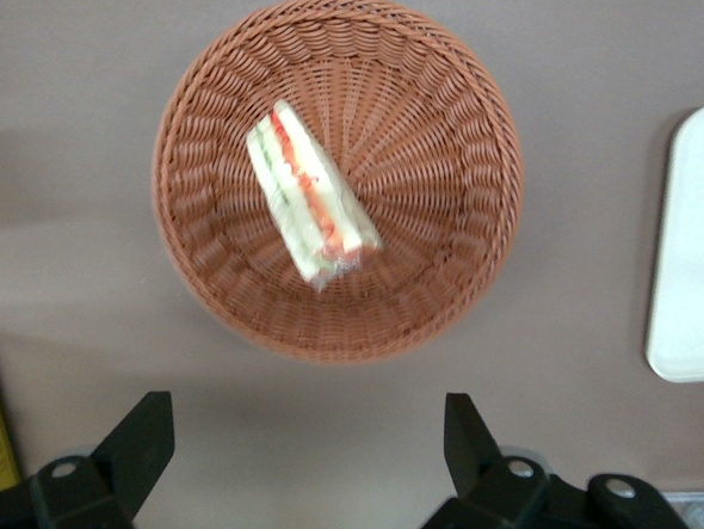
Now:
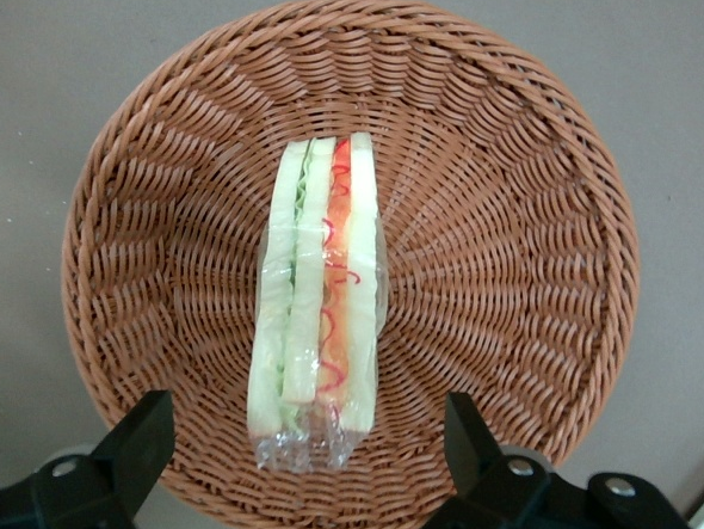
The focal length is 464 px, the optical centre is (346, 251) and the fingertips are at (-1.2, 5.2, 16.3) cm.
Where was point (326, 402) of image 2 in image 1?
[331, 243]
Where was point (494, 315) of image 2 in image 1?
[441, 180]
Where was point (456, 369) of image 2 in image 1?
[426, 226]
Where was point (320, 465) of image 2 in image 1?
[344, 269]
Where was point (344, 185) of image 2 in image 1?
[285, 136]
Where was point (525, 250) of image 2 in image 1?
[447, 129]
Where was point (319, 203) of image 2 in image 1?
[278, 155]
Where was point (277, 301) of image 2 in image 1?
[283, 215]
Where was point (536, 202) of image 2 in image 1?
[439, 94]
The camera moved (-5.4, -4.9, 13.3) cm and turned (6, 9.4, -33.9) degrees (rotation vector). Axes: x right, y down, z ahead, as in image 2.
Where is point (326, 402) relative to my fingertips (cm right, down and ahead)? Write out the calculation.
Match in image 1: (331, 243)
Lens distortion: small
Without the rotation = (331, 243) rotated by (-6, -9.4, 33.9) degrees = (251, 260)
Disparity in y = 260 - 402 = -142 px
Pixels from centre = 260 - 251 = 9 px
Depth = (focal length × move down - pixels from centre × move ahead) / disparity = (464 × (-4.9) - 9 × 13.3) / (-142) = (-2273.6 - 119.7) / (-142) = -2393.3 / (-142) = 16.9 cm
Right of the camera = (x - centre x) × depth / focal length = (326 - 346) × 16.9 / 464 = -0.7 cm
Down from the camera = (y - centre y) × depth / focal length = (402 - 251) × 16.9 / 464 = 5.5 cm
From the fingertips = (right, down, depth) - fingertips = (-0.7, 5.5, 16.9) - (-1.2, 5.2, 16.3) = (0.5, 0.3, 0.6) cm
Between the fingers? yes
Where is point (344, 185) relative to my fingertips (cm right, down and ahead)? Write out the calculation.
Match in image 1: (285, 136)
Lens distortion: small
Without the rotation = (285, 136) rotated by (-6, -9.4, 33.9) degrees = (274, 146)
Disparity in x = 274 - 344 = -70 px
Pixels from centre = 274 - 346 = -72 px
Depth = (focal length × move right - pixels from centre × move ahead) / disparity = (464 × (-5.4) - (-72) × 13.3) / (-70) = (-2505.6 - (-957.6)) / (-70) = -1548 / (-70) = 22.1 cm
Right of the camera = (x - centre x) × depth / focal length = (344 - 346) × 22.1 / 464 = -0.1 cm
Down from the camera = (y - centre y) × depth / focal length = (185 - 251) × 22.1 / 464 = -3.1 cm
From the fingertips = (right, down, depth) - fingertips = (-0.1, -3.1, 22.1) - (-1.2, 5.2, 16.3) = (1.1, -8.3, 5.8) cm
Between the fingers? no
